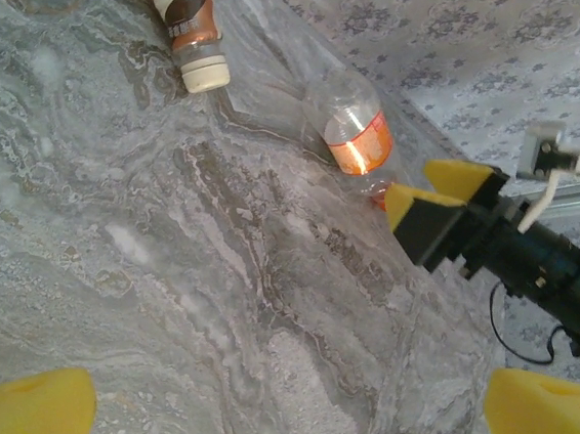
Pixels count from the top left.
Is 400 mm forward too far, in the sense that the gripper's fingertips would go past the white cap at (206, 74)? Answer in JSON.
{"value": true}

Which side should the tan-labelled bottle at (188, 14) be moved toward, right or left in this photo, to come in line with the gripper? Answer in JSON.
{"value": "right"}

Would the fingertips stop short of the tan-labelled bottle at (188, 14) with the gripper advancing 400 mm? Answer in JSON.
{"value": false}

Considering only the image, should the white cap at (206, 74) be slid left or right to align with the gripper? Answer in JSON.
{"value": "right"}

In the camera frame, which vertical direction should the end effector take to reach the tan-labelled bottle at (188, 14): down or up? Answer in JSON.
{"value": "up"}

